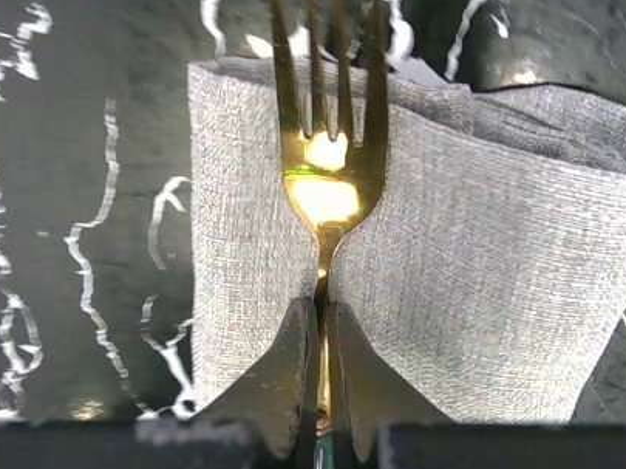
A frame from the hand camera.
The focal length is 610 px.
Q: Estimate the distance from the camera to the surface at (351, 296). (in cm)
A: 14.4
Q: Relative to the surface at (614, 226), how far back does the surface at (0, 143) sit? (in cm)
A: 4.5
Q: Does the surface at (401, 386) fall at a range of less than 4.5 cm from the camera?
A: No.
Q: Quick check: how far is the surface at (589, 268) from the surface at (0, 143)? (in cm)
A: 14.8
Q: Estimate depth: the surface at (589, 268). (in cm)
A: 12.2
